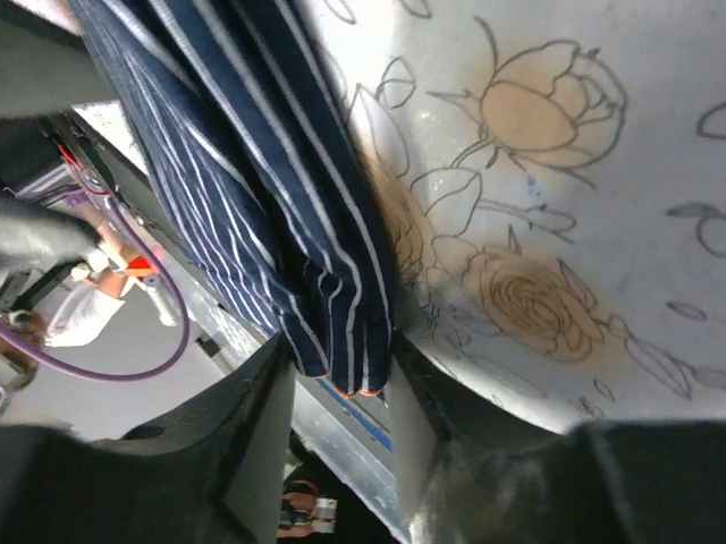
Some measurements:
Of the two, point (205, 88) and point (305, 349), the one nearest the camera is point (205, 88).
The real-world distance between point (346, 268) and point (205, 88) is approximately 1.7 inches.
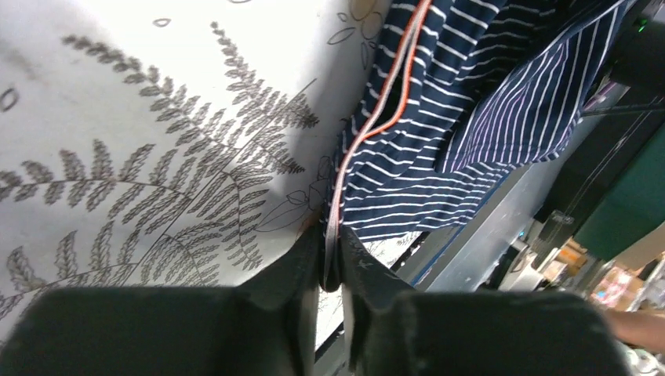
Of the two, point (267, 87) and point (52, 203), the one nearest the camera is point (52, 203).
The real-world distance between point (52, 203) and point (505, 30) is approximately 7.1 inches.
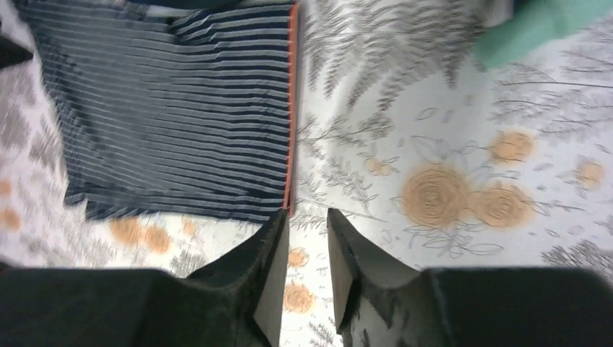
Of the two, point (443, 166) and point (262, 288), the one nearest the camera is point (262, 288).
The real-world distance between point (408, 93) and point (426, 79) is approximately 0.5 inches.
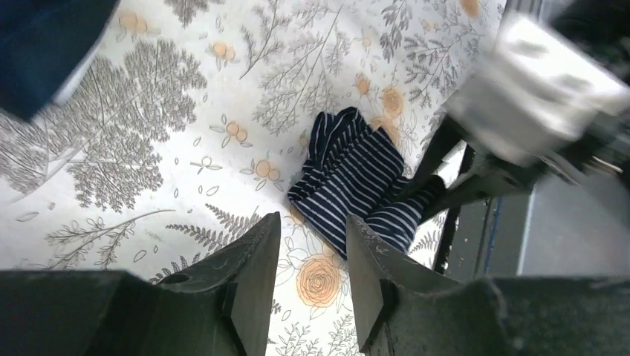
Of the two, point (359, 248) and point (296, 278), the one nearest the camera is point (359, 248).
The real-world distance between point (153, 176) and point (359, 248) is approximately 6.2 inches.
